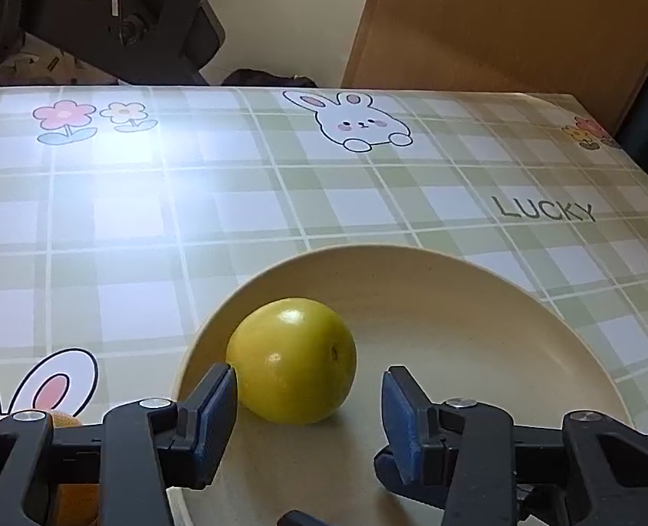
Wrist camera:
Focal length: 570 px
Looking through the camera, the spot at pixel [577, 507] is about 7.5 cm away.
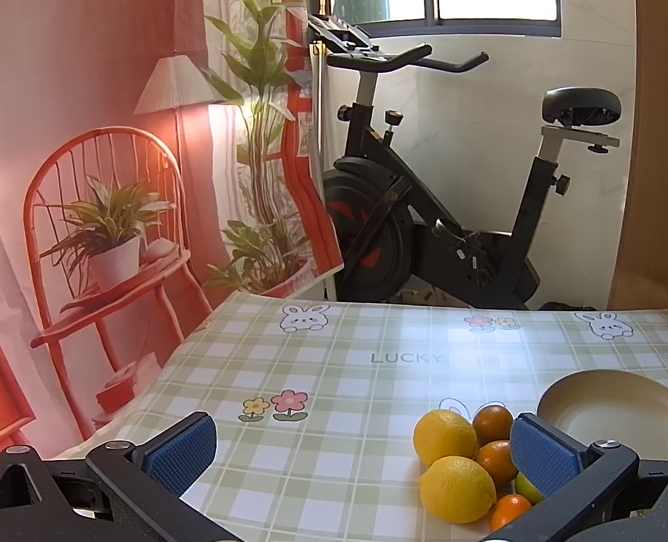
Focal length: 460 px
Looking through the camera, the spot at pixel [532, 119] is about 129.6 cm away.
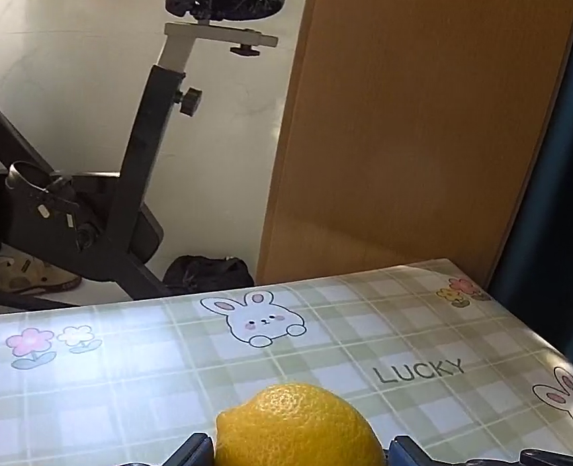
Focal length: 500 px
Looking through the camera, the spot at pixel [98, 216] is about 99.2 cm away.
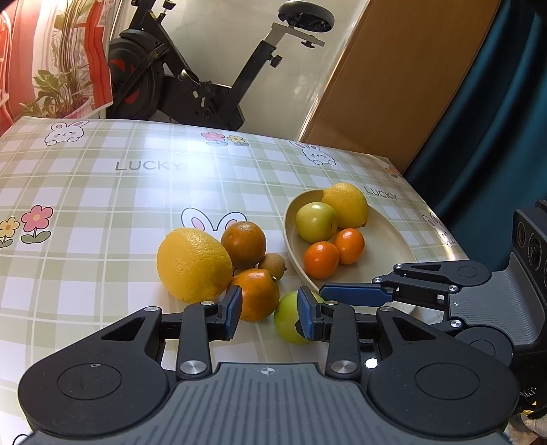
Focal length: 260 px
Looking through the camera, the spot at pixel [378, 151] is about 64.6 cm away.
